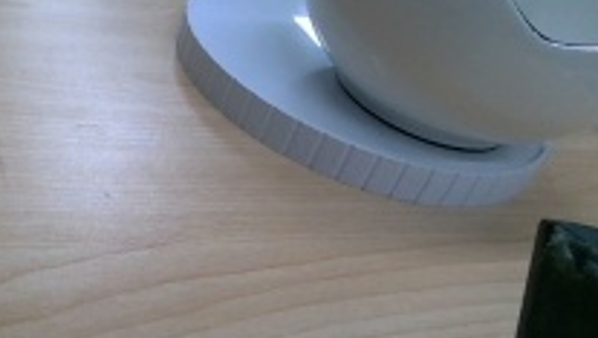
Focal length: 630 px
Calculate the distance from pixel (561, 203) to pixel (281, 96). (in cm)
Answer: 13
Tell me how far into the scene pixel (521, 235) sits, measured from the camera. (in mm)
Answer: 248
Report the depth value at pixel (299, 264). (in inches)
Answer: 7
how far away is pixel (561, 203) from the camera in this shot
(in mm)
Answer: 284
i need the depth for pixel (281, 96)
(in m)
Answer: 0.24
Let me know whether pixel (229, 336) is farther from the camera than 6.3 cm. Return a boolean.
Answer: True
